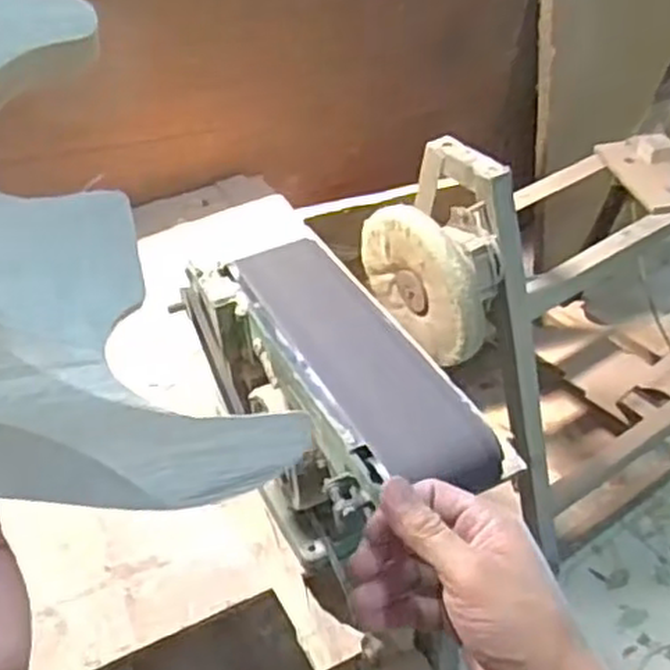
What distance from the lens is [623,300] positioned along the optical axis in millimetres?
2018

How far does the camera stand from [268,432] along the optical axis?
398 millimetres

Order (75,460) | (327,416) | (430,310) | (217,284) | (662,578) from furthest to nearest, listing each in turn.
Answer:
(662,578), (430,310), (217,284), (327,416), (75,460)

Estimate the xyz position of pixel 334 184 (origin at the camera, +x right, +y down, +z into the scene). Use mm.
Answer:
(-2, -322, 1728)

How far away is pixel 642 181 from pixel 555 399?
60.9cm

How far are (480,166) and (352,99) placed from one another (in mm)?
438

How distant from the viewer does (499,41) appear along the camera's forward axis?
1.738m

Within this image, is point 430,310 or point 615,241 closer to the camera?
point 430,310

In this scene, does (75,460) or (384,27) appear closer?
(75,460)

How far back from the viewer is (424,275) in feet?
3.944

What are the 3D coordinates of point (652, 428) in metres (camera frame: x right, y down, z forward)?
(0.673, 0.198, 1.740)

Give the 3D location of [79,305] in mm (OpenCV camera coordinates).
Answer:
(-124, -15, 392)

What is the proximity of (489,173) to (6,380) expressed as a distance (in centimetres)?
100.5

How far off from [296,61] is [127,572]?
0.967 meters

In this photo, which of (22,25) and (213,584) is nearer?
(22,25)

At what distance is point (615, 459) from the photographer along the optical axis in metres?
1.734

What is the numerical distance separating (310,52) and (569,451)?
1.110m

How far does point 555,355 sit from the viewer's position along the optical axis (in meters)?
1.964

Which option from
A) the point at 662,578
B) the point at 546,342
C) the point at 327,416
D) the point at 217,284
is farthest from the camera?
the point at 546,342

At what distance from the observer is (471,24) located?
5.383 feet

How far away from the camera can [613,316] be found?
2054 mm

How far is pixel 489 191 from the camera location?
127.3cm

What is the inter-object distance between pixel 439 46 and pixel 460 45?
0.063 meters
